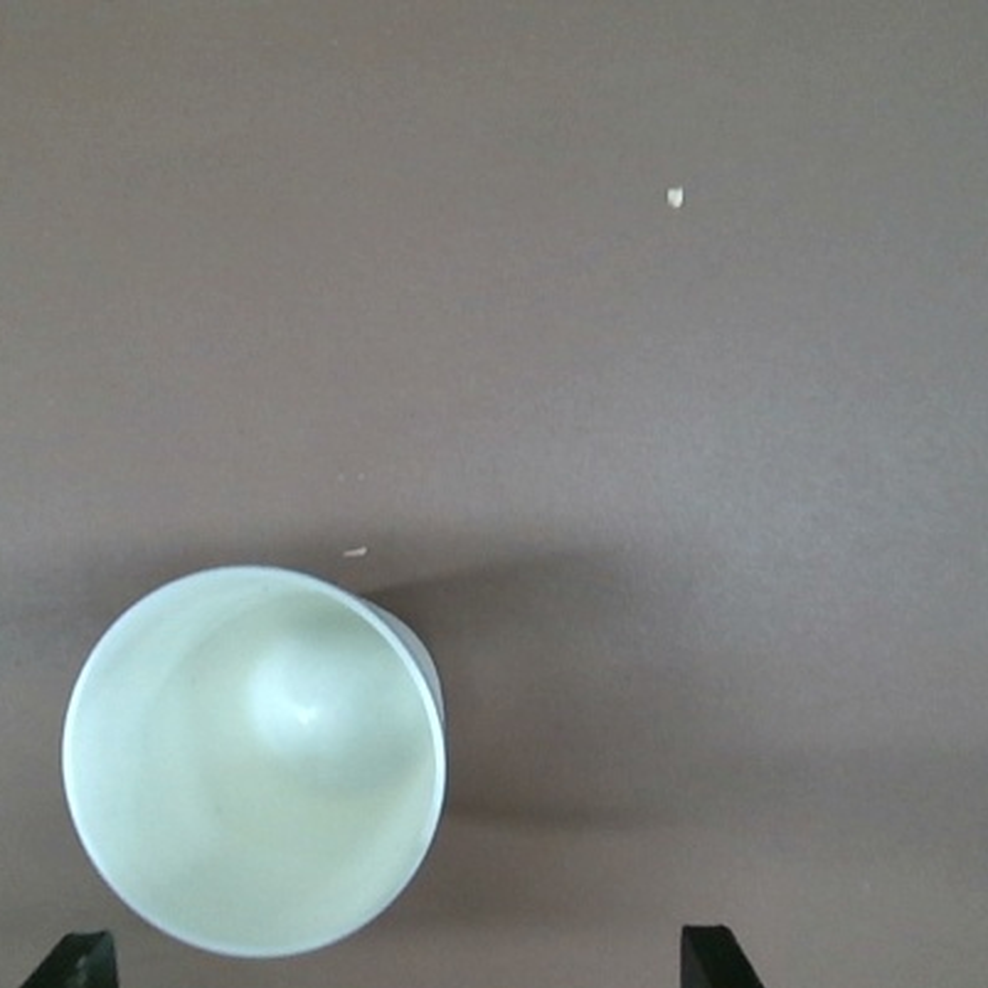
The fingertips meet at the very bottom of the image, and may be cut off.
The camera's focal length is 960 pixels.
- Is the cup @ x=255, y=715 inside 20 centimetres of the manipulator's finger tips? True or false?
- true
